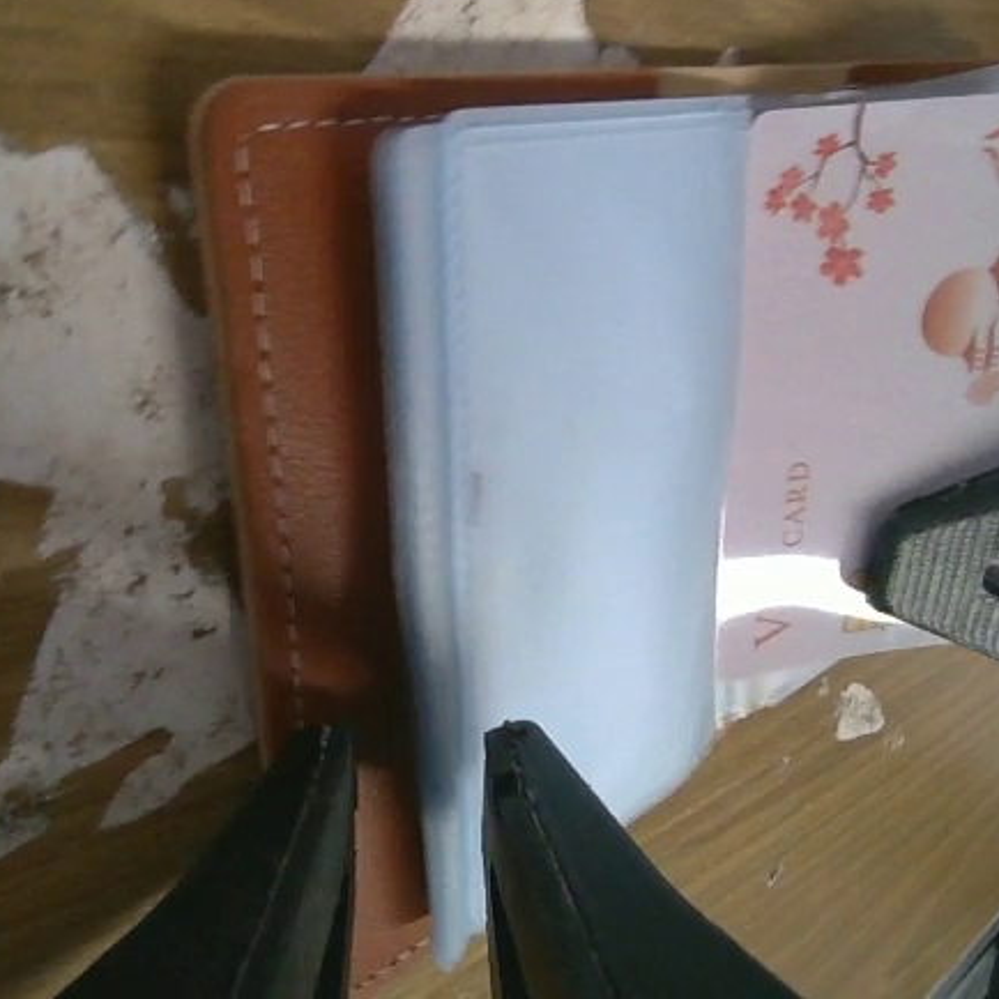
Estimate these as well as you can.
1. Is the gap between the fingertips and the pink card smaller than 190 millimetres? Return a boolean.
True
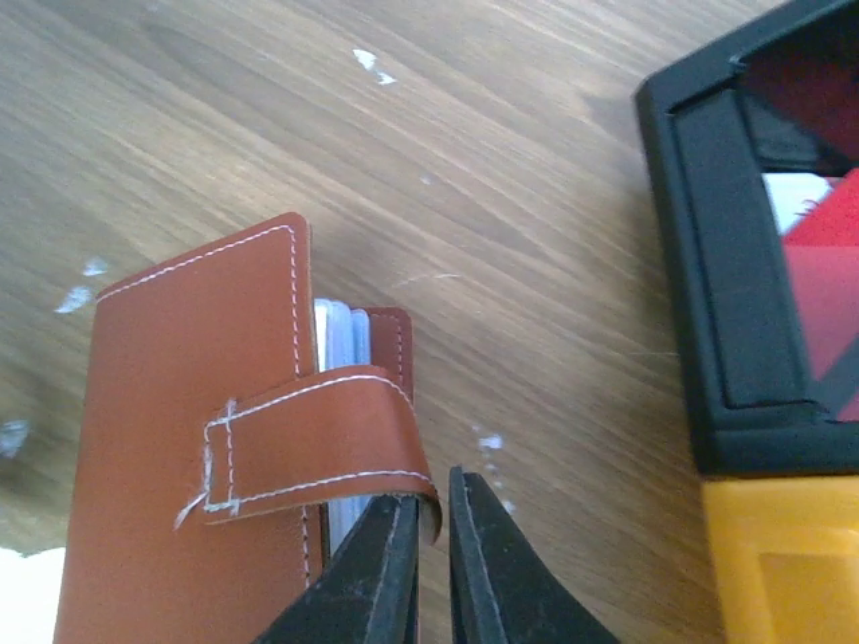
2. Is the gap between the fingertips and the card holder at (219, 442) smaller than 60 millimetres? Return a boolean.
True
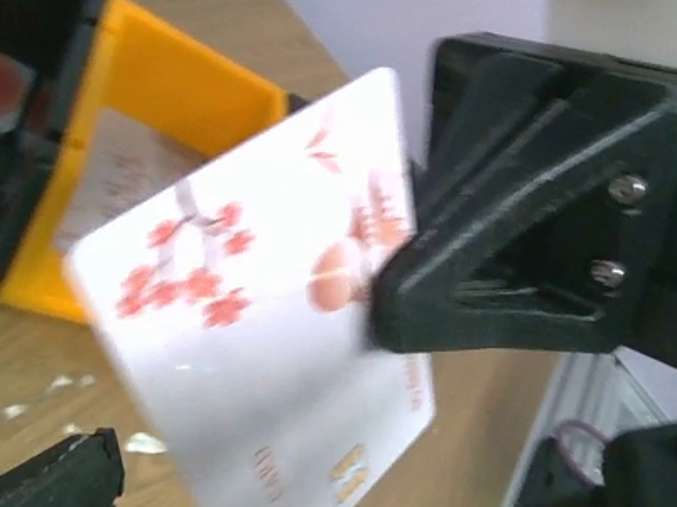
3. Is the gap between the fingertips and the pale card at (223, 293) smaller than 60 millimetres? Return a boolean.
True
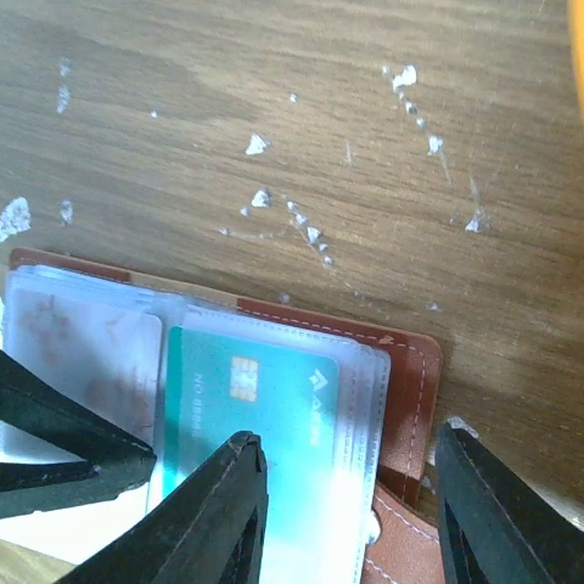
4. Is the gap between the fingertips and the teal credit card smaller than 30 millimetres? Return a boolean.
False
